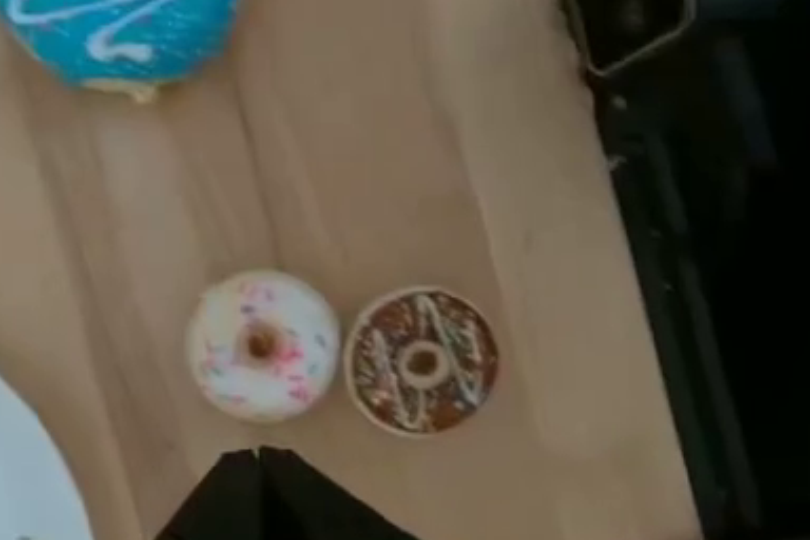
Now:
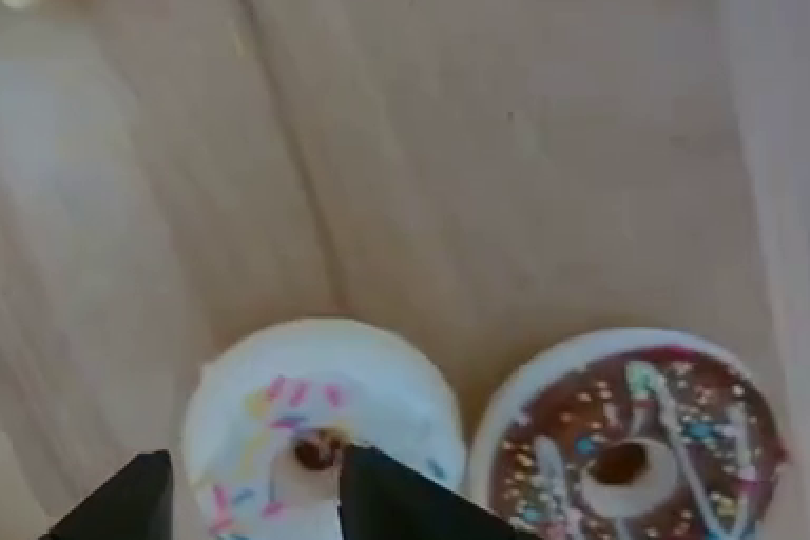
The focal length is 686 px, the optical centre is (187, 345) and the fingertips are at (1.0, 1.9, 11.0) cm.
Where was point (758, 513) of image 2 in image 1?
[487, 383]
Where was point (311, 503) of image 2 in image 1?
[254, 366]
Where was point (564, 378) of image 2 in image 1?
[388, 303]
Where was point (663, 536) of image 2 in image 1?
[440, 395]
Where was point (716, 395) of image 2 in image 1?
[459, 313]
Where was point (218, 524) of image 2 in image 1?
[206, 361]
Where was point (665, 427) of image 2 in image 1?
[437, 332]
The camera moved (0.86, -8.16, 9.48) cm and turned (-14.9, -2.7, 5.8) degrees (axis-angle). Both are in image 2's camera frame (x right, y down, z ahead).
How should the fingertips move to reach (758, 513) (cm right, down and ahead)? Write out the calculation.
In image 1: (487, 383)
Lens distortion: small
With the camera's turn undone = (487, 383) rotated by (14.9, 2.7, -5.8) degrees = (528, 167)
Disparity in y = 167 - 513 = -346 px
Pixels from centre = 167 - 345 = -178 px
Depth = (focal length · move down - pixels from centre · move ahead) / disparity = (686 · (-8.16) - (-178) · 9.48) / (-346) = (-5597.76 - (-1687.44)) / (-346) = -3910.32 / (-346) = 11.3 cm
Right of the camera ≈ 9.6 cm
Down from the camera ≈ 2.8 cm
From the fingertips = (right, down, depth) - fingertips = (9.6, 2.8, 11.3) - (1.0, 1.9, 11.0) = (8.6, 0.9, 0.3) cm
Between the fingers? no
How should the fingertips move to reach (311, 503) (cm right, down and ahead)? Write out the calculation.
In image 1: (254, 366)
Lens distortion: small
With the camera's turn undone = (254, 366) rotated by (14.9, 2.7, -5.8) degrees = (282, 176)
Disparity in y = 176 - 503 = -327 px
Pixels from centre = 176 - 345 = -169 px
Depth = (focal length · move down - pixels from centre · move ahead) / disparity = (686 · (-8.16) - (-169) · 9.48) / (-327) = (-5597.76 - (-1602.12)) / (-327) = -3995.64 / (-327) = 12.2 cm
Right of the camera = (x - centre x) · depth / focal length = (311 - 187) · 12.2 / 686 = 2.2 cm
Down from the camera = (y - centre y) · depth / focal length = (503 - 345) · 12.2 / 686 = 2.8 cm
From the fingertips = (right, down, depth) - fingertips = (2.2, 2.8, 12.2) - (1.0, 1.9, 11.0) = (1.2, 0.9, 1.2) cm
Between the fingers? maybe
